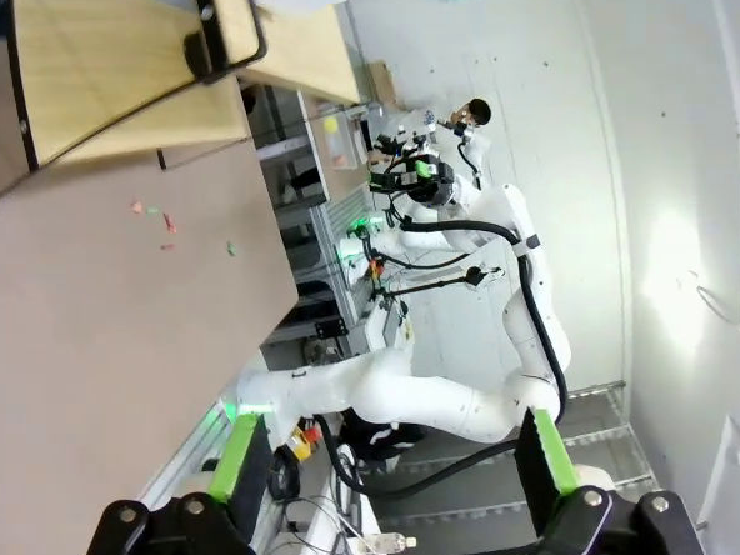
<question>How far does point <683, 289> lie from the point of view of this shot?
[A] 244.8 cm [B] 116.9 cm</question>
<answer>[A]</answer>
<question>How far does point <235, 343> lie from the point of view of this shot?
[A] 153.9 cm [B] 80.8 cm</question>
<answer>[B]</answer>
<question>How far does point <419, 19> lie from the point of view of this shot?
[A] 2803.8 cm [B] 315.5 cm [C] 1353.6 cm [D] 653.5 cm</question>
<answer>[B]</answer>
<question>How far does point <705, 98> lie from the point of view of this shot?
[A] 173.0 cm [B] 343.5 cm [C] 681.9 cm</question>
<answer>[A]</answer>
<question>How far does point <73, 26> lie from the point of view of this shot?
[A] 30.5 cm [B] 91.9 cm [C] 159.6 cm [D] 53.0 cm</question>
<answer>[A]</answer>
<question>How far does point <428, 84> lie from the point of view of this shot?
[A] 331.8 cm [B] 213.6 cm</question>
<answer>[A]</answer>
